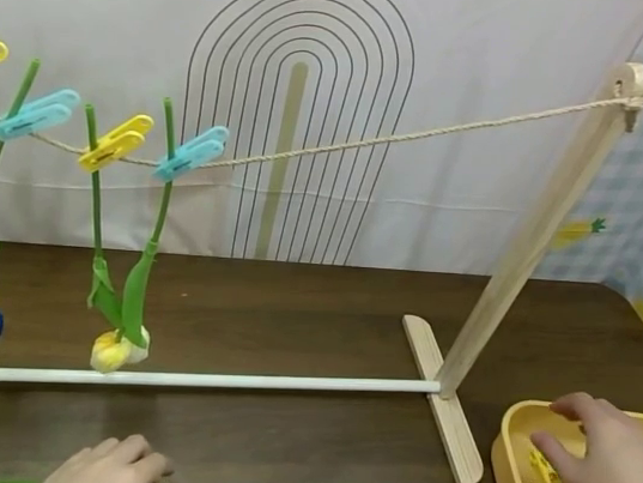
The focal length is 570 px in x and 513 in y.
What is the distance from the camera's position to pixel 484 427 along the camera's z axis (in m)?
0.653

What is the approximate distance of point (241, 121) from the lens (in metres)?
0.621

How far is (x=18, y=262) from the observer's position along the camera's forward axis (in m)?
0.720

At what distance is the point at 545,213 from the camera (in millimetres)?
448

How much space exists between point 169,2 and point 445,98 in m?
0.315

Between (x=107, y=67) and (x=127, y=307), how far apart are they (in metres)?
0.245

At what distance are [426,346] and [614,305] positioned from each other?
1.094 feet

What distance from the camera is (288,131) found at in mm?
640

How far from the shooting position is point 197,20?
1.644 ft

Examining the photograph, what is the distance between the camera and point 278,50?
564 millimetres

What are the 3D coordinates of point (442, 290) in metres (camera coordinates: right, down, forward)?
(0.167, 0.073, 0.818)

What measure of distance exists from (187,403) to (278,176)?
297 mm

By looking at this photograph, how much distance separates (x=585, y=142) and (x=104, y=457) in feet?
1.452

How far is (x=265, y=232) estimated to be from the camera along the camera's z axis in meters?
0.753

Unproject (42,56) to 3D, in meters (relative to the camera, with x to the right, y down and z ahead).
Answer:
(-0.247, -0.181, 0.477)

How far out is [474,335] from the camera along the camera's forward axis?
0.578m

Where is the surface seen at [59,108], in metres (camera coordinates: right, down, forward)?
(-0.150, -0.084, 0.312)
